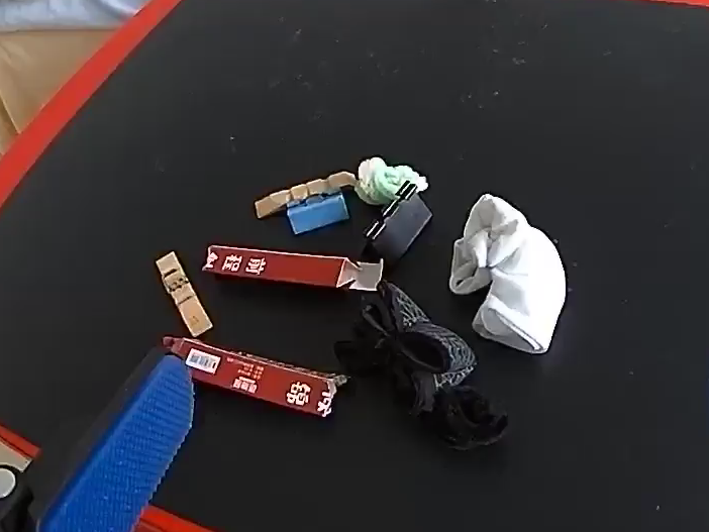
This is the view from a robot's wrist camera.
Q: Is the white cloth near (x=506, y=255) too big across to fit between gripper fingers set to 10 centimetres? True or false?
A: False.
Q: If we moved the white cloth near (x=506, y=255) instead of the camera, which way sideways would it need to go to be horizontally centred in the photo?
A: Left.
